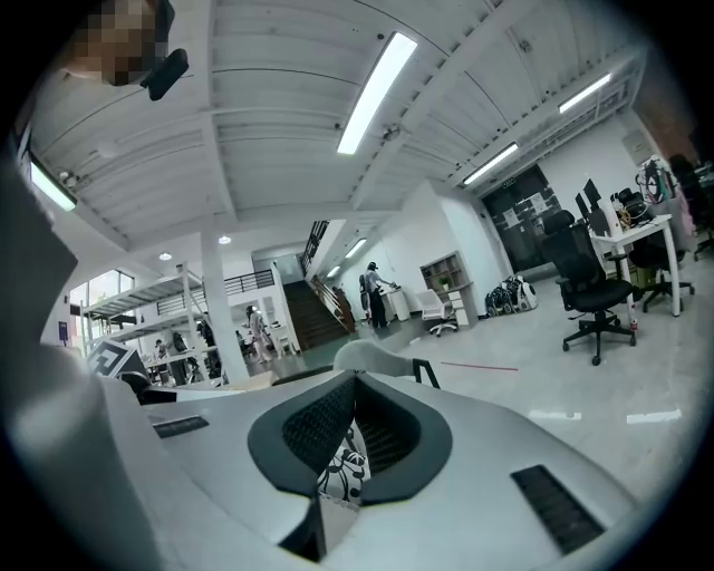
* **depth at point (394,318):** 4.097 m.
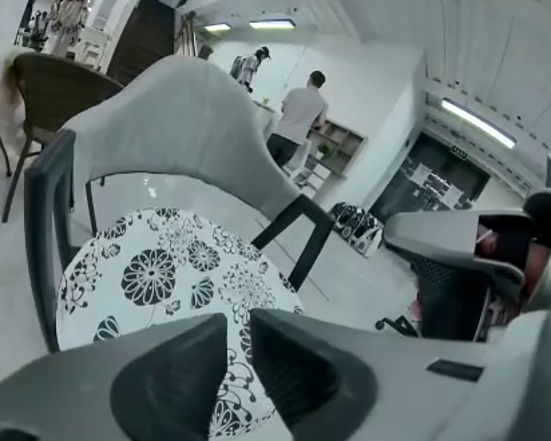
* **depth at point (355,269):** 2.057 m.
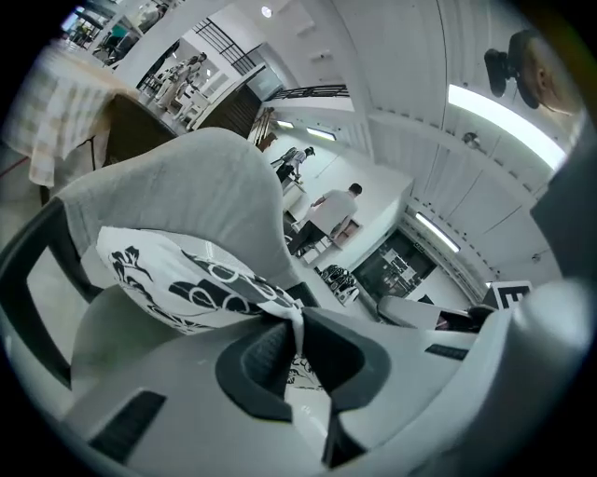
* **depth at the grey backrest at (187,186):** 0.224 m.
